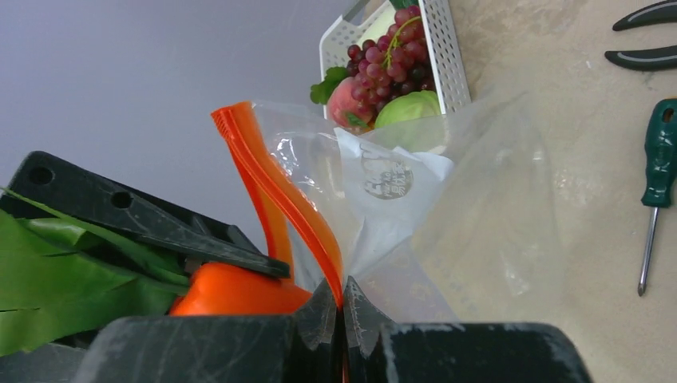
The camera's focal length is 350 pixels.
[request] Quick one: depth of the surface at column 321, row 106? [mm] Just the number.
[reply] 691
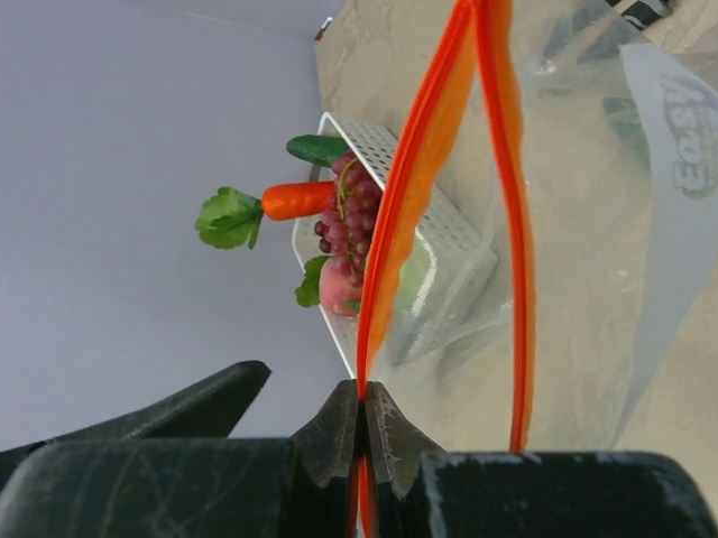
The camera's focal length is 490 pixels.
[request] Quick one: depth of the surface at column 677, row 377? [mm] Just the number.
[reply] 313
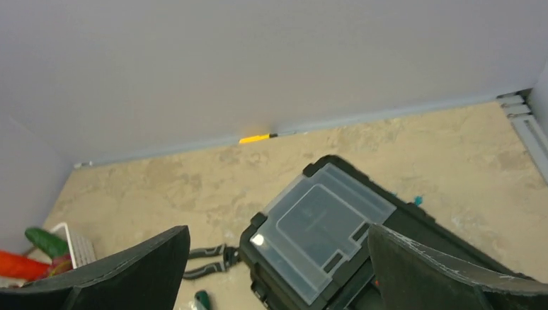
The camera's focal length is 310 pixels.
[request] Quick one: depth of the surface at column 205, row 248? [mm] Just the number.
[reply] 606
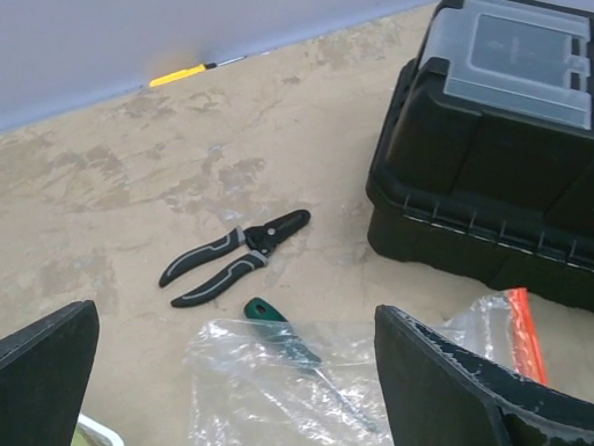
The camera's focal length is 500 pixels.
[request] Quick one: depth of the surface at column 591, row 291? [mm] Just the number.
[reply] 466
